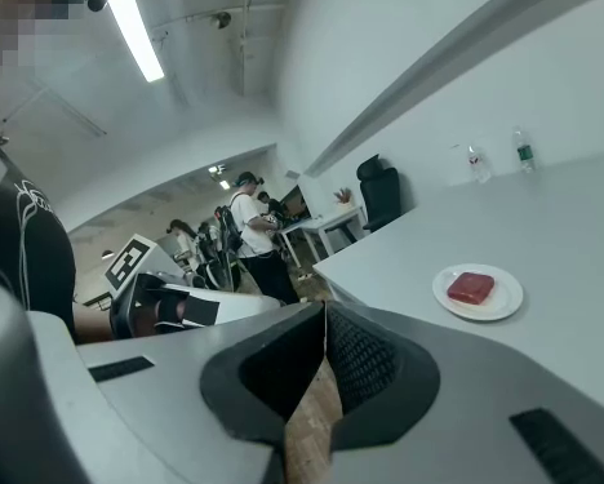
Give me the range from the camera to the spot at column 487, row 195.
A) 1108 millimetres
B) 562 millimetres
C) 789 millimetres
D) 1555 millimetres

B)

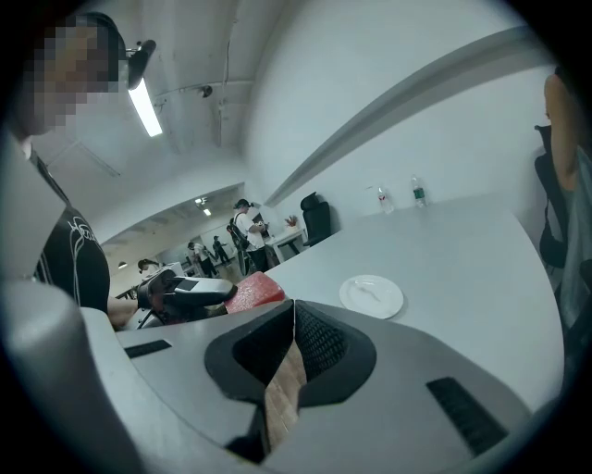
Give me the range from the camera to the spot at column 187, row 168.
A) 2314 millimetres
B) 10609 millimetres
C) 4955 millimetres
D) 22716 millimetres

A)

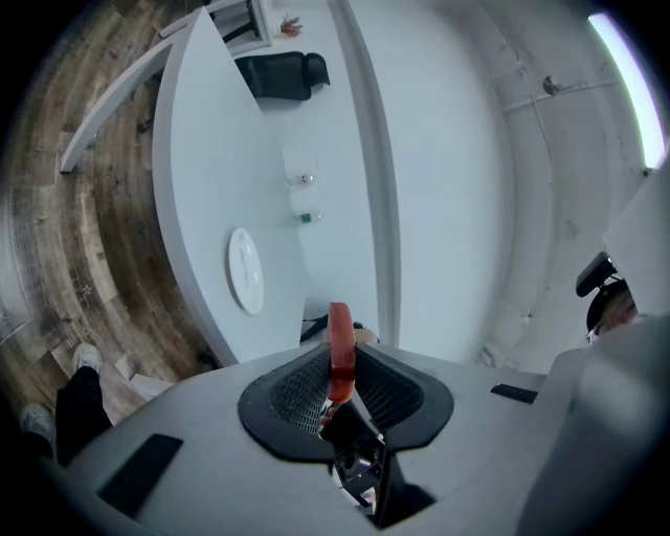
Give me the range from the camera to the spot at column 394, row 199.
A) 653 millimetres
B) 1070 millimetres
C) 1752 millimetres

B)

